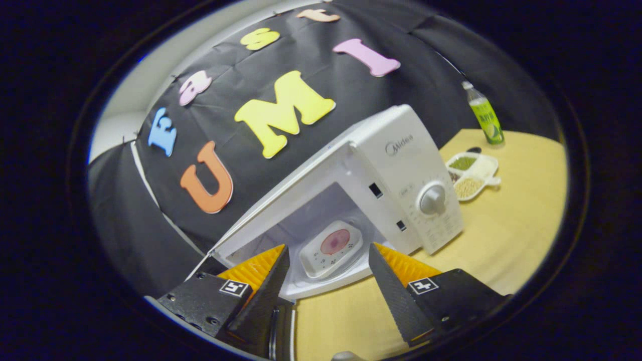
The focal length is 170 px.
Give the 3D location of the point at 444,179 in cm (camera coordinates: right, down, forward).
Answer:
(14.4, -0.6, 15.1)

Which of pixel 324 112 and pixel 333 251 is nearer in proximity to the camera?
pixel 333 251

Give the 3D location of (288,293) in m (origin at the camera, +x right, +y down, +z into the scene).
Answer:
(-0.078, 0.276, 0.270)

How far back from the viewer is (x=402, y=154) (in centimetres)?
14.1

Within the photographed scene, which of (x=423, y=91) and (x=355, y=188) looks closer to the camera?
(x=355, y=188)

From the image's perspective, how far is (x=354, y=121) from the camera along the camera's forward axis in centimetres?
54.6

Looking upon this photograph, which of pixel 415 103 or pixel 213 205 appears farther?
pixel 213 205

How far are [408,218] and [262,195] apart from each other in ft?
1.77

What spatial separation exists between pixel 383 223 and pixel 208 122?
2.547 ft

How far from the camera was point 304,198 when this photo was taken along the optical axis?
0.620ft

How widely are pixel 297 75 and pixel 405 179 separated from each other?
66.3 centimetres

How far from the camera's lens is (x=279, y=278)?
0.10 m

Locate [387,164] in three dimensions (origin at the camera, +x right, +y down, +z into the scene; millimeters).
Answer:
(62, -22, 144)

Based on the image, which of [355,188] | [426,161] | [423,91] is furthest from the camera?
[423,91]

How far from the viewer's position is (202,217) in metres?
0.57

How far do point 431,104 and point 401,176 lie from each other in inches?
24.71

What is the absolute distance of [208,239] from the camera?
587 millimetres

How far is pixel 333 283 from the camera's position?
0.26m

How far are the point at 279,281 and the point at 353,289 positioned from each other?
0.24m

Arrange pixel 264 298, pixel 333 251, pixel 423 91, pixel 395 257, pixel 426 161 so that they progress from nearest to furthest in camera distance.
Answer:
pixel 264 298 → pixel 395 257 → pixel 426 161 → pixel 333 251 → pixel 423 91

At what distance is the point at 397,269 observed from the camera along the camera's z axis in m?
0.09

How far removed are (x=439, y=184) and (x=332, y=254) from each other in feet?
0.86

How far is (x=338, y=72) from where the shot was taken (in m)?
0.50
